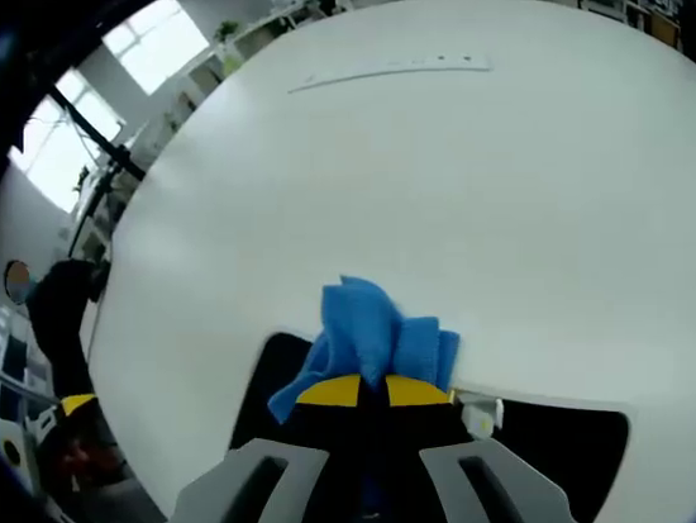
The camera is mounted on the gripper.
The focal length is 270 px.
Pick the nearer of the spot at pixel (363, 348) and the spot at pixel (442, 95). The spot at pixel (363, 348).
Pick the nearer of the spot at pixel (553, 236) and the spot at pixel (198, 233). The spot at pixel (553, 236).
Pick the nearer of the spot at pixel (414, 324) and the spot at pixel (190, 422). The spot at pixel (414, 324).
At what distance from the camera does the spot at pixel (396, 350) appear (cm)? 11.1 centimeters.
